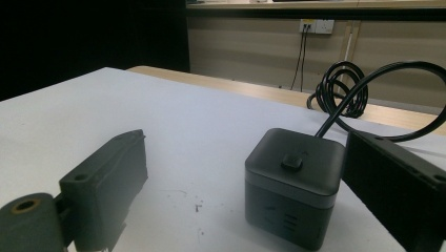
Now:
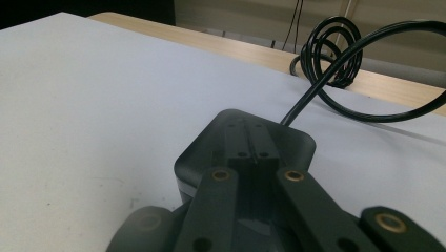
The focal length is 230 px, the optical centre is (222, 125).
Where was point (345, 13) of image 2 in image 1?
[344, 59]
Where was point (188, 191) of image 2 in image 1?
[259, 183]
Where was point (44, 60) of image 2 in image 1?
[100, 104]
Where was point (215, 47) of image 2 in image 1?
[238, 90]
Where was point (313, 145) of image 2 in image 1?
[344, 149]
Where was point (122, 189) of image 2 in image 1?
[186, 198]
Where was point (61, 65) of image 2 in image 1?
[114, 107]
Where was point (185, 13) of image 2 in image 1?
[197, 64]
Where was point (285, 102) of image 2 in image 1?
[308, 129]
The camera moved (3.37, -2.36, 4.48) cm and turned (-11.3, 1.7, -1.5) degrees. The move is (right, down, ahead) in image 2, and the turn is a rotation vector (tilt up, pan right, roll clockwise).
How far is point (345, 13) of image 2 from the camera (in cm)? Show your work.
Match in image 1: (344, 59)
Lens distortion: small
Without the rotation = (344, 59) rotated by (11.3, -1.7, 1.5) degrees = (347, 11)
Parallax in x = 347 - 345 = 2 px, too small to triangulate
Depth by eye ≈ 112.4 cm
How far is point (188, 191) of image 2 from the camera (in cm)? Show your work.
Match in image 1: (259, 183)
Lens distortion: small
Without the rotation = (259, 183) rotated by (11.3, -1.7, 1.5) degrees = (250, 137)
Parallax in x = 250 - 188 = 62 px
Pixels from centre = 250 - 222 = 28 px
Depth = (focal length · move right - pixels from centre · move ahead) / parallax = (230 · 3.37 - 28 · 4.48) / 62 = (775.1 - 125.44) / 62 = 649.66 / 62 = 10.5 cm
